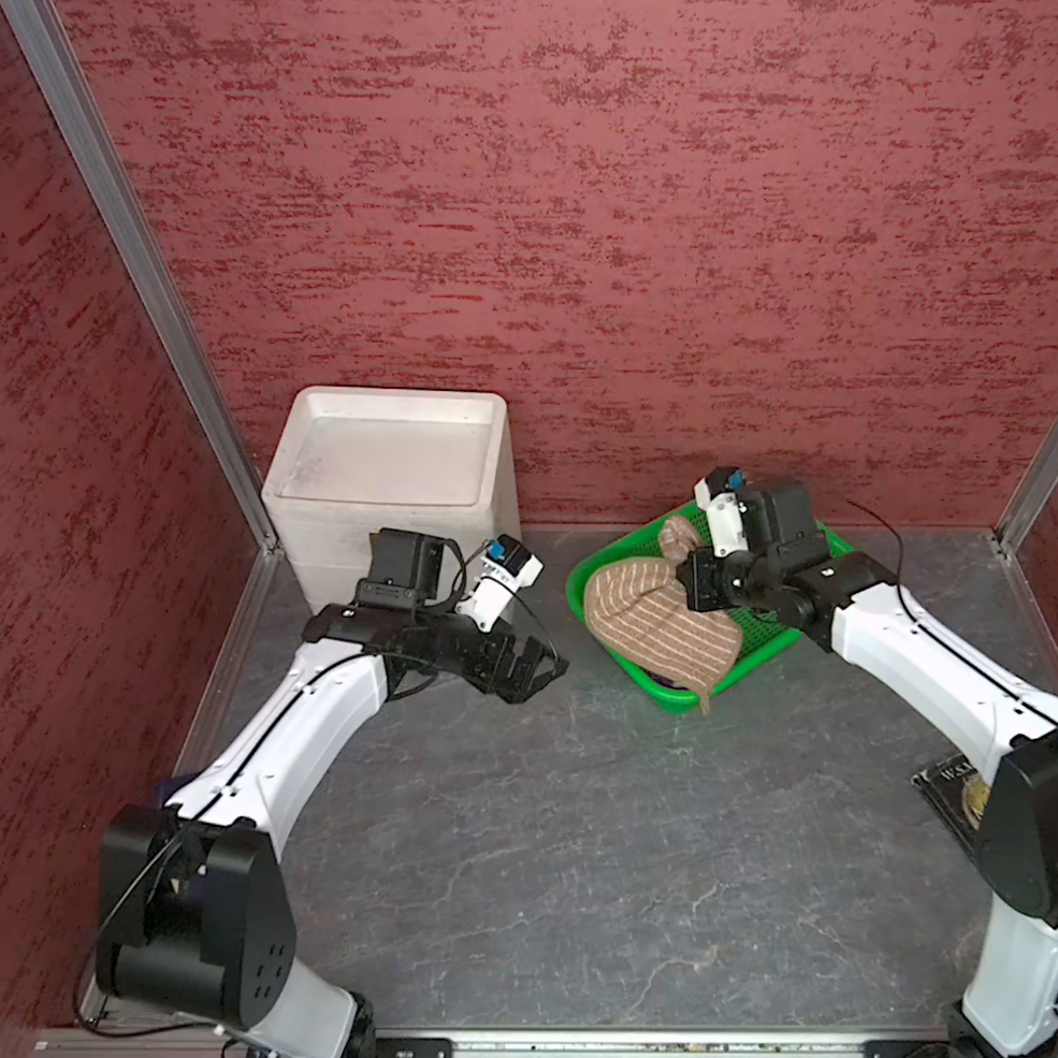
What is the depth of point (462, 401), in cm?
100.5
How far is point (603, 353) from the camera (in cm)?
102.2
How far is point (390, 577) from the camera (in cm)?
67.5
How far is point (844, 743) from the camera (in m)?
1.001
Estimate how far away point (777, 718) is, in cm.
102.5
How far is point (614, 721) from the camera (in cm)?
101.7
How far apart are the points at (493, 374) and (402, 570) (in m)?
0.469
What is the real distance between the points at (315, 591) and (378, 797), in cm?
28.2
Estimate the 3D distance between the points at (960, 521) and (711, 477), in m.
0.645
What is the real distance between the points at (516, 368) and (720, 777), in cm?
59.9
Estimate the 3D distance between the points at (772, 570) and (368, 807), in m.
0.572
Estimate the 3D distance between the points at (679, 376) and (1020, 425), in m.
0.508
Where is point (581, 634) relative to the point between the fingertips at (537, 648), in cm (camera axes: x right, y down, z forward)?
4.6, -1.3, 5.8
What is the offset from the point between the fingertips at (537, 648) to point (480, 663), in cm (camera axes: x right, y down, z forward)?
-4.8, 0.9, -8.9
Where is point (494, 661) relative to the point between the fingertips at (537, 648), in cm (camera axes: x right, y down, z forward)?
-3.2, 0.6, -10.3
